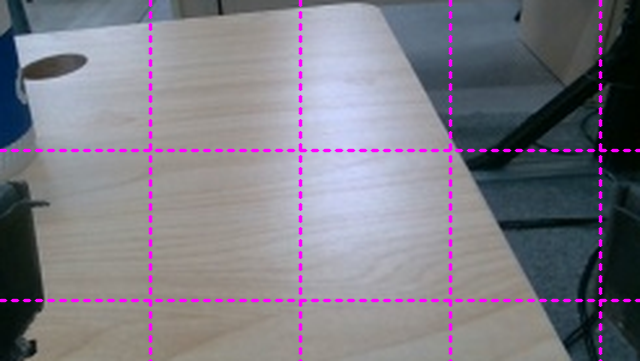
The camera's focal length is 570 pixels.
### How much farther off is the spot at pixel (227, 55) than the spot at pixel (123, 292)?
approx. 7.6 inches

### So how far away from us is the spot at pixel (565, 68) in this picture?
approx. 71.6 inches

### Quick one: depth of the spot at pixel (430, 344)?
approx. 7.1 inches

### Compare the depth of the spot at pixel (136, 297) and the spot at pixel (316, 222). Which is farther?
the spot at pixel (316, 222)

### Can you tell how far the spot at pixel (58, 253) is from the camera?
approx. 8.8 inches

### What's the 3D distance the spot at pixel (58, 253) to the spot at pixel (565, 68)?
approx. 73.0 inches

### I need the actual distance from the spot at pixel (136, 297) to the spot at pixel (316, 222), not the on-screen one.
approx. 3.0 inches

